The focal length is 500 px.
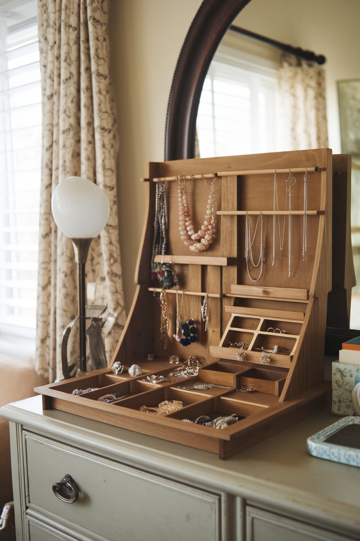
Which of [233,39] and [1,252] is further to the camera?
[1,252]

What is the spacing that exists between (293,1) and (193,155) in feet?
1.72

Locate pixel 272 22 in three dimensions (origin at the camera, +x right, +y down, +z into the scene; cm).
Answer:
(26, -69, 140)

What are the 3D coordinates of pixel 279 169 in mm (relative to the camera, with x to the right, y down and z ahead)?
(247, -250, 1241)

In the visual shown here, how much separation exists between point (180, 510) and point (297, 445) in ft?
0.84

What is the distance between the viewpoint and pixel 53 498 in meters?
1.14

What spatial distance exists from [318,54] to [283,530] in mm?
1148

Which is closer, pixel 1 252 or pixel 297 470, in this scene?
pixel 297 470

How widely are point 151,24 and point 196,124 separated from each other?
44 cm

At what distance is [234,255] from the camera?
134 cm

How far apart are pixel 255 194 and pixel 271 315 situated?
1.04ft

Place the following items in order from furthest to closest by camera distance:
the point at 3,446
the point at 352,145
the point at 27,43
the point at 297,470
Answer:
1. the point at 27,43
2. the point at 3,446
3. the point at 352,145
4. the point at 297,470

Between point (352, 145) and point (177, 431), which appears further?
point (352, 145)

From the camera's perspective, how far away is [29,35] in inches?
94.8

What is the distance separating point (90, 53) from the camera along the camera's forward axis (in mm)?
1860

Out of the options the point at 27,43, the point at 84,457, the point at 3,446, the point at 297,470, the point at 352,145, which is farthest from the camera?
the point at 27,43

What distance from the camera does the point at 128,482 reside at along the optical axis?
1.01 m

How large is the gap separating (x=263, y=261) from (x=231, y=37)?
0.71m

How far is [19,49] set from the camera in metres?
2.45

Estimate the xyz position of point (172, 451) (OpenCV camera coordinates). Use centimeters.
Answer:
(-1, 34, 94)

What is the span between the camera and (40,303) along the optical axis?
2.11 meters

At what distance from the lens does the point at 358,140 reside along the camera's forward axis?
1284 millimetres

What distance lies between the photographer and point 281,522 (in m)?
0.83
